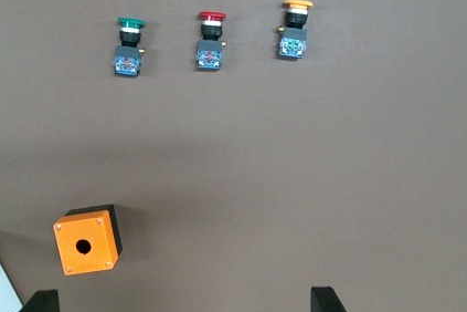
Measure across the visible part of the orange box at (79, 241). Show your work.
Actual size ≈ 8.6 cm
Opposite edges: (58, 246), (118, 234)
Size in the image = √((118 − 58)² + (246 − 234)²) = 61 px
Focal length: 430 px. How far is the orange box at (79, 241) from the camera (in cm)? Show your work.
Depth = focal length × actual size / size in the image = 430 × 8.6 / 61 = 60.6 cm
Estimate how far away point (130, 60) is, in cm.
59.2
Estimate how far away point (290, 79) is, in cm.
62.1
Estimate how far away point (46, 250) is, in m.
0.67
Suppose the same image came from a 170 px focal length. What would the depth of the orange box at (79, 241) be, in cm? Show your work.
Depth = focal length × actual size / size in the image = 170 × 8.6 / 61 = 24.0 cm
